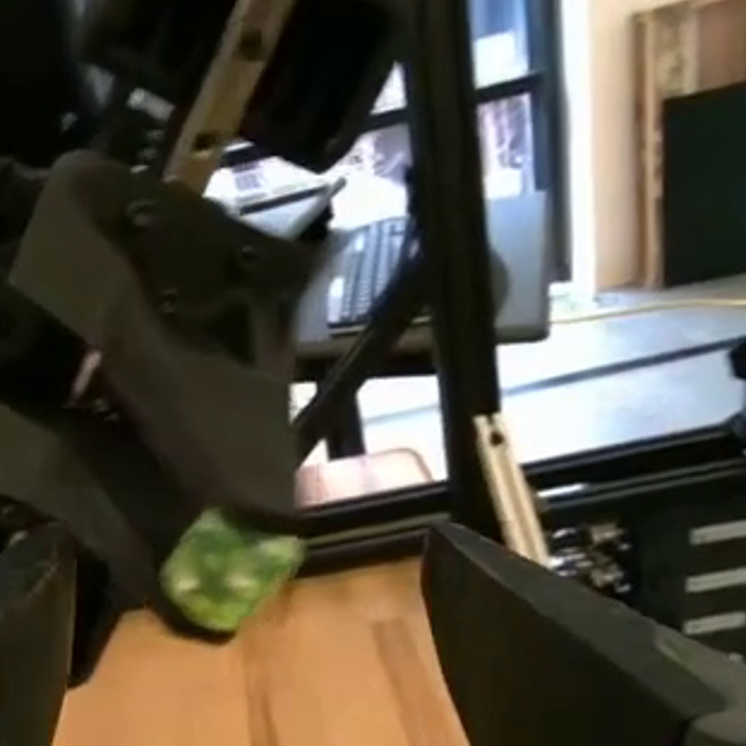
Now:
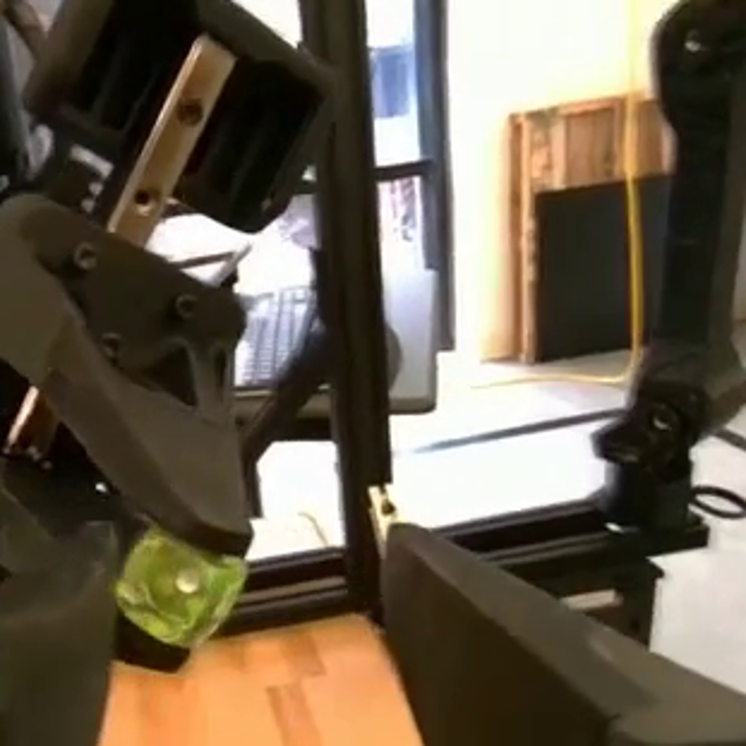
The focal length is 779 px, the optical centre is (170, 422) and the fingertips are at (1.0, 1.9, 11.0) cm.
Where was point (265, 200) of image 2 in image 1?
[332, 138]
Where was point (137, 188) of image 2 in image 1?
[198, 132]
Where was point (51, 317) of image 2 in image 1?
[105, 282]
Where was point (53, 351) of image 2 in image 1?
[109, 316]
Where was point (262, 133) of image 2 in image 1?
[332, 63]
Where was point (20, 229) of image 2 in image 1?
[72, 189]
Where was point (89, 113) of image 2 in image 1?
[146, 54]
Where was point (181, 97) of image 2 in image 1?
[239, 30]
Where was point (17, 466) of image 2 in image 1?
[83, 422]
